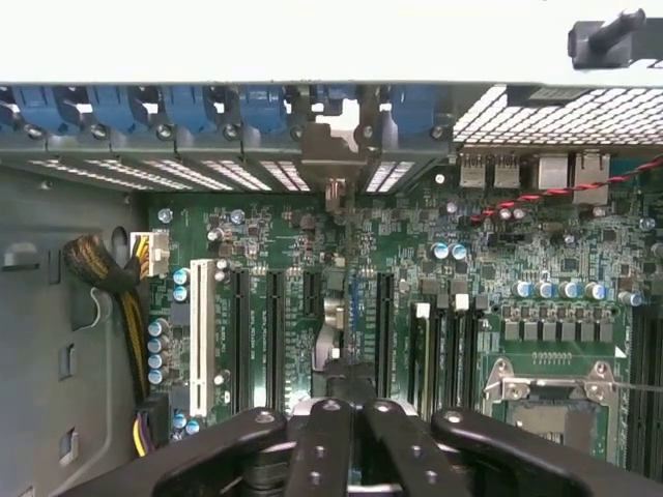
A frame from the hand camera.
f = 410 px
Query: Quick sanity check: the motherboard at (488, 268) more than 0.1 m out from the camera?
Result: yep
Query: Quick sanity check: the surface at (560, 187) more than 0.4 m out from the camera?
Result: nope
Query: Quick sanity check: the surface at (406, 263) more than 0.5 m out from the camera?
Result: nope
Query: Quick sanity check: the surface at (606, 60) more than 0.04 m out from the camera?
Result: yep
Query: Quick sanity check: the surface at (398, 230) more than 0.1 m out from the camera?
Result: yep
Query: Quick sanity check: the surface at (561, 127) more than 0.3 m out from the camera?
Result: nope
